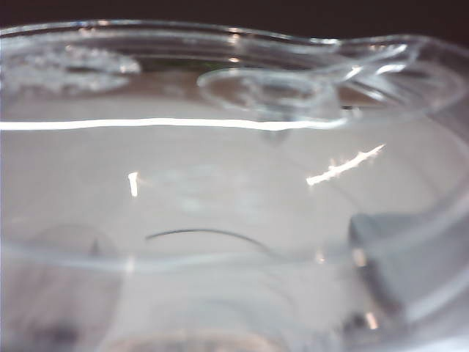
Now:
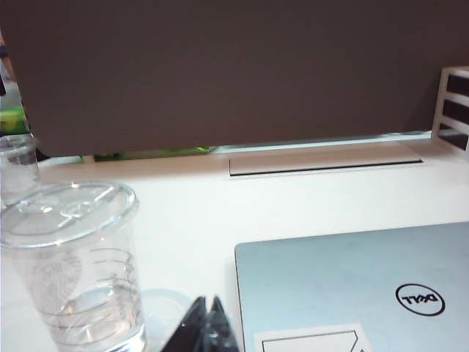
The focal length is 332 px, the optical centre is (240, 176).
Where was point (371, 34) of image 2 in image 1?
out of view
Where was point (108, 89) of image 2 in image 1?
out of view
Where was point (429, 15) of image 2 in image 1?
out of view
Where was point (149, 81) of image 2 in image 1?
out of view
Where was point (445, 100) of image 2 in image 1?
out of view
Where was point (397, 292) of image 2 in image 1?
out of view
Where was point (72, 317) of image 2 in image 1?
out of view
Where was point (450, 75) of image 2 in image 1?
out of view
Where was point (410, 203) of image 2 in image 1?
out of view
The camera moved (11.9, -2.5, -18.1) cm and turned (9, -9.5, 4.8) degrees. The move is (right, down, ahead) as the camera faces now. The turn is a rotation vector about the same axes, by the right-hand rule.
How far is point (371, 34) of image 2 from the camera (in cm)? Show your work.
In image 1: out of view, so can't triangulate
Estimated depth ≈ 64.6 cm
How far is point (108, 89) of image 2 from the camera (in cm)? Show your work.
In image 1: out of view, so can't triangulate
Estimated depth ≈ 67.3 cm
